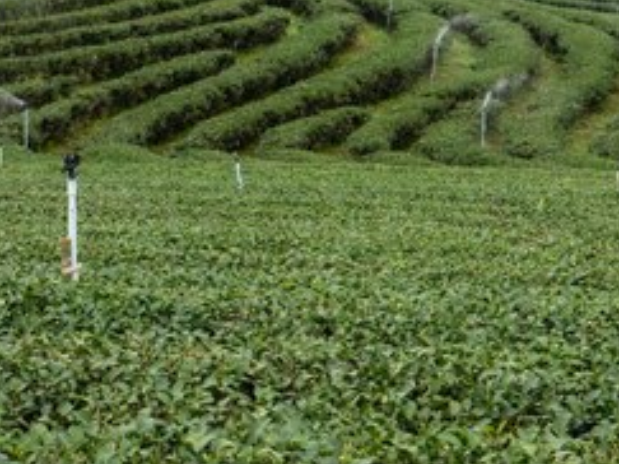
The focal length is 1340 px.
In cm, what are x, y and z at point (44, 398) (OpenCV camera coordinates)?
(-152, 97, 803)

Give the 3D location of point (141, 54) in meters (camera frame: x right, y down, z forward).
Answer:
(-5.00, -5.34, 41.46)

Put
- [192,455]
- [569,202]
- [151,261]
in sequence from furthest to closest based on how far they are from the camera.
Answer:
[569,202] → [151,261] → [192,455]

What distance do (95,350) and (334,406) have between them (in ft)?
6.25

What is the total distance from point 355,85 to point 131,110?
6.64m

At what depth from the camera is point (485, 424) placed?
651cm

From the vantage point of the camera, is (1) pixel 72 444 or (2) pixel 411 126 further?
(2) pixel 411 126

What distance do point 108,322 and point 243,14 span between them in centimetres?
3679

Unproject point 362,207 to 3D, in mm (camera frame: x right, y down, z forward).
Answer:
(855, -385, 21349)

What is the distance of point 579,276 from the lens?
13.1 meters

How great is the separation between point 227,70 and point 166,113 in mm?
4119

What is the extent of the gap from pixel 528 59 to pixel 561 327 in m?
34.0

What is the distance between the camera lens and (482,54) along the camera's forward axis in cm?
4403

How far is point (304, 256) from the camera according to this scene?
579 inches

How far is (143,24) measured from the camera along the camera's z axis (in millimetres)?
43669

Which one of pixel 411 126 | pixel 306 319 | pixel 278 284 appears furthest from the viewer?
pixel 411 126

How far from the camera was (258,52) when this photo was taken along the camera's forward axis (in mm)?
43076

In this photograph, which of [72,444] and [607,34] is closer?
[72,444]

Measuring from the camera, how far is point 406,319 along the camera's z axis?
32.4 ft

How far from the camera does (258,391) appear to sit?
7624 mm

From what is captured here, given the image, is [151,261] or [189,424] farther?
[151,261]

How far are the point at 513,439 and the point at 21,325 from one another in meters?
5.48

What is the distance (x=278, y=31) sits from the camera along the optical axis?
147ft
